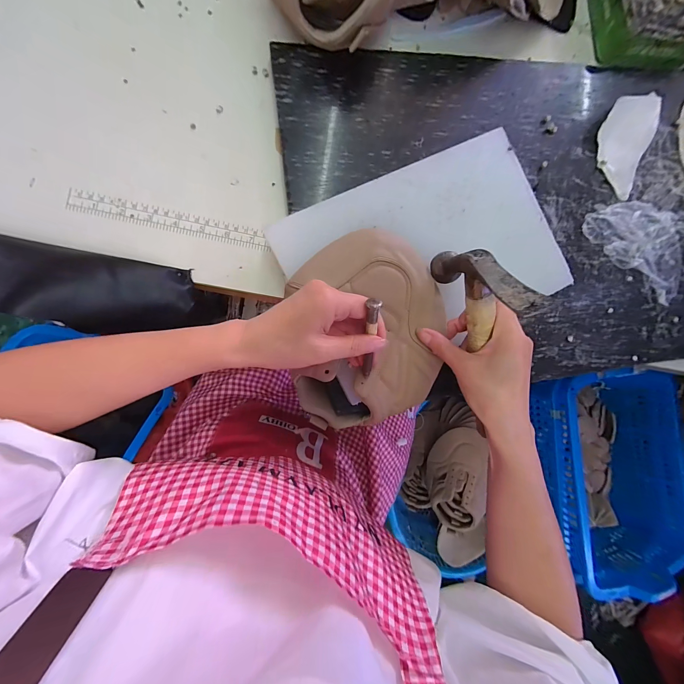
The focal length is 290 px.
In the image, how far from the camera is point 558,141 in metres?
0.359

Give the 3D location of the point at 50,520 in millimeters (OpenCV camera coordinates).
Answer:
(-187, 115, 187)

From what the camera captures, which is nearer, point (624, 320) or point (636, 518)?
point (624, 320)

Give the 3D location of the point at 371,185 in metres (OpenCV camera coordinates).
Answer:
(0.030, -0.161, 0.301)

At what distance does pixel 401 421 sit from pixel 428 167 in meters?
0.416

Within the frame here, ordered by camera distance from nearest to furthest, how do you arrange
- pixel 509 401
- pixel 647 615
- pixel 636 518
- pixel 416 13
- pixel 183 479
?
pixel 183 479 → pixel 509 401 → pixel 416 13 → pixel 636 518 → pixel 647 615

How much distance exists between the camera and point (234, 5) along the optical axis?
1.034 ft

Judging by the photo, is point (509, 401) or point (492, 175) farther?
point (492, 175)

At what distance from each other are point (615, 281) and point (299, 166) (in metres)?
0.411

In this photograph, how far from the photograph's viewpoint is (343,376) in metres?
0.291

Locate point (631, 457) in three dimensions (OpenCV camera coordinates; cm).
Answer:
(80.4, 31.9, 80.9)

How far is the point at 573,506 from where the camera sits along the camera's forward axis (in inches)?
26.28

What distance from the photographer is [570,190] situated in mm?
362

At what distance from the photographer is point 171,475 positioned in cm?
21.9

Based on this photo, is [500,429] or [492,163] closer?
[500,429]

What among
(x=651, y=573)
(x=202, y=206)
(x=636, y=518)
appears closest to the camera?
(x=202, y=206)

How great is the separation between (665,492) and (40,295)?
1277 mm

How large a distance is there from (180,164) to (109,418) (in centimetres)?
75.4

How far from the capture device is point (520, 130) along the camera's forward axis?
35.3 cm

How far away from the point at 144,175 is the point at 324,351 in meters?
0.271

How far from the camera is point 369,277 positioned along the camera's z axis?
11.16 inches

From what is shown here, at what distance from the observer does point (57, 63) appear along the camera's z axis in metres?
0.281

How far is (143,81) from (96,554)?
41.4 cm
